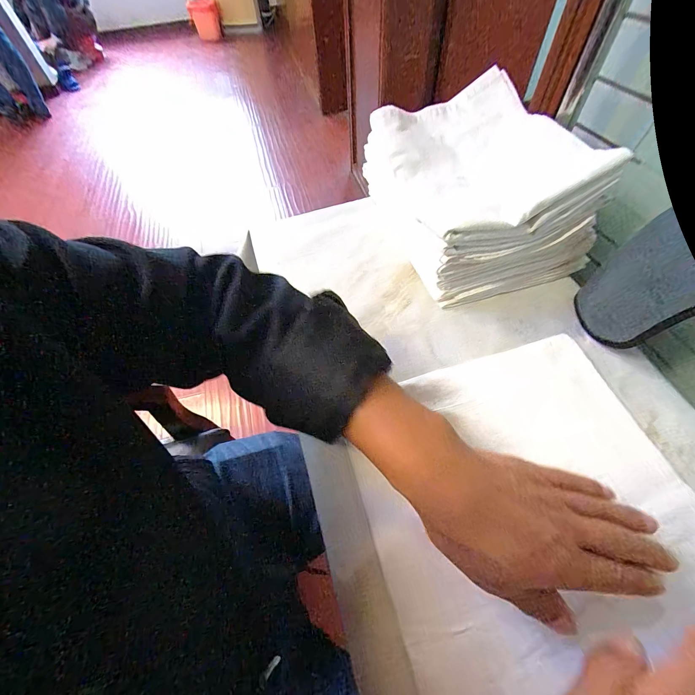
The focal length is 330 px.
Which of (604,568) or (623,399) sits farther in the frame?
(623,399)

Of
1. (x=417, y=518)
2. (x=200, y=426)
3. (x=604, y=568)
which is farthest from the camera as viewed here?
(x=200, y=426)

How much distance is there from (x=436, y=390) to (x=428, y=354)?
4.5cm

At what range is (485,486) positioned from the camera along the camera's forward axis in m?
0.21

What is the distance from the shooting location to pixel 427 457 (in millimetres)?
212

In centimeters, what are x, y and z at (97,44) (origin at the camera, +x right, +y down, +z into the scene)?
(-78.9, -95.5, 102.9)

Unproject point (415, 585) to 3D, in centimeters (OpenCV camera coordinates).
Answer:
(5.4, 18.9, 25.8)

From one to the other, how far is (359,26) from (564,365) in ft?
4.41

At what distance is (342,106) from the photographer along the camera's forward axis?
72.22 inches

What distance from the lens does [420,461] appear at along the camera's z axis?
0.696 ft

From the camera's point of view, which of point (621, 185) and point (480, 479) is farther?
point (621, 185)

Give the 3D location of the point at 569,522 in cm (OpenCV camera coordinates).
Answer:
(14.6, 11.6, 21.6)

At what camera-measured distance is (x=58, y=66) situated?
3.723 feet

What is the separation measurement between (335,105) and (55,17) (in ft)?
4.13

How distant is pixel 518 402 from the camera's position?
1.092ft

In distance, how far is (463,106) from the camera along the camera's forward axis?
43.3 centimetres

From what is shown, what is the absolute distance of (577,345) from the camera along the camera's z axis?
1.171 feet

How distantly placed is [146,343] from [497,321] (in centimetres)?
35.9

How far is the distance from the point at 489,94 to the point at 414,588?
550mm

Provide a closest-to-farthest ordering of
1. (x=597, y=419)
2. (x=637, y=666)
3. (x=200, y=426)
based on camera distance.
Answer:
(x=637, y=666), (x=597, y=419), (x=200, y=426)

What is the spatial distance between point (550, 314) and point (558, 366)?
6.8cm

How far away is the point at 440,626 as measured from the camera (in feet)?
0.80
